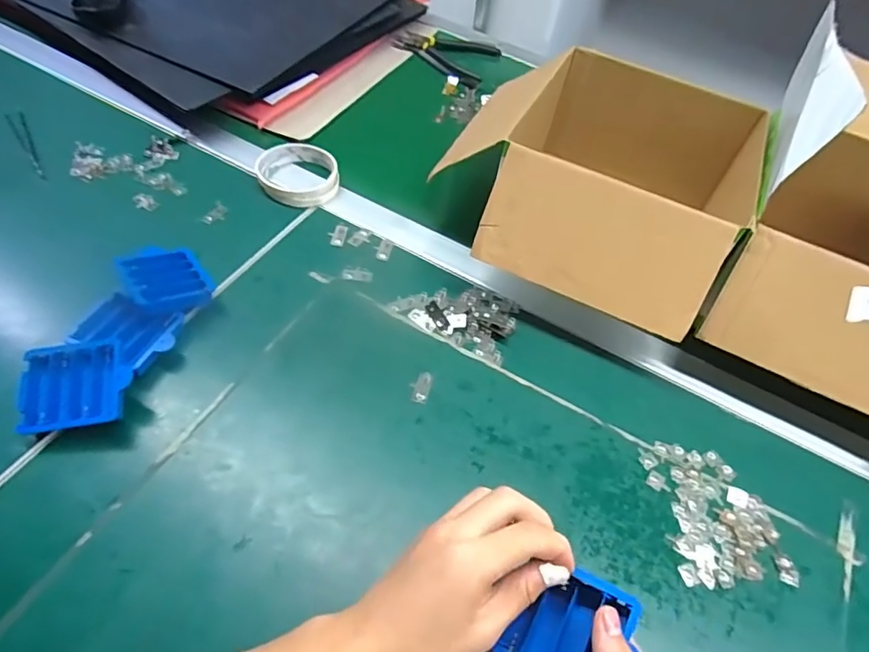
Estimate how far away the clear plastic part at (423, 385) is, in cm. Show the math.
Edges: (425, 371), (417, 403)
Real span across the line of sight ≈ 2.8 cm
Span in pixels = √((425 - 417)² + (403 - 371)²) = 33 px
Focal length ≈ 550 px
Distance = focal length × real span / span in pixels = 550 × 2.8 / 33 = 46.7 cm
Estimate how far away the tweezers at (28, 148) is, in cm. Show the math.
Edges: (13, 115), (45, 179)
Real span across the line of sight ≈ 7.8 cm
Span in pixels = √((45 - 13)² + (179 - 115)²) = 72 px
Distance = focal length × real span / span in pixels = 550 × 7.8 / 72 = 59.6 cm
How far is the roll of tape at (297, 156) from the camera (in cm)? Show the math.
Edges: (255, 175), (339, 175)
Real span across the line of sight ≈ 9.3 cm
Span in pixels = 339 - 255 = 84 px
Distance = focal length × real span / span in pixels = 550 × 9.3 / 84 = 60.9 cm
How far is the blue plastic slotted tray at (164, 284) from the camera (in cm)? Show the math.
Edges: (121, 280), (211, 280)
Real span across the line of sight ≈ 7.9 cm
Span in pixels = 211 - 121 = 90 px
Distance = focal length × real span / span in pixels = 550 × 7.9 / 90 = 48.3 cm
